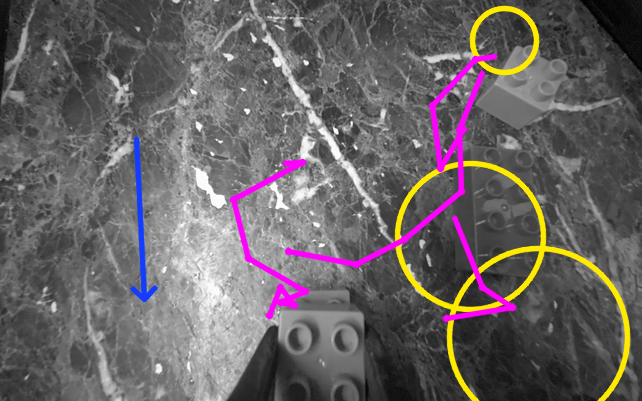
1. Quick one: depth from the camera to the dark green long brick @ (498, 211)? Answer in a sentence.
It's roughly 4.4 in from the lens.
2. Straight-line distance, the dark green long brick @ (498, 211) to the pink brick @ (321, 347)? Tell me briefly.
Around 4.1 in.
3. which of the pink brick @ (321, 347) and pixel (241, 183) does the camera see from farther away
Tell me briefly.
Probably pixel (241, 183).
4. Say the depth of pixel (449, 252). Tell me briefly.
Around 5.2 in.
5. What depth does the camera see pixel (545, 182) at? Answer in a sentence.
The depth is 5.5 in.
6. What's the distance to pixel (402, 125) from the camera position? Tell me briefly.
Depth: 5.9 in.
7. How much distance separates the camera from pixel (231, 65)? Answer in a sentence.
It's roughly 6.4 in from the lens.
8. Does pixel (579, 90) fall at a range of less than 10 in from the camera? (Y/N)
Y.
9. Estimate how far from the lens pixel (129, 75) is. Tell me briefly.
6.4 in or so.
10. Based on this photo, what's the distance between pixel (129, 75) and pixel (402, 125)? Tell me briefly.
Somewhere around 7.7 in.
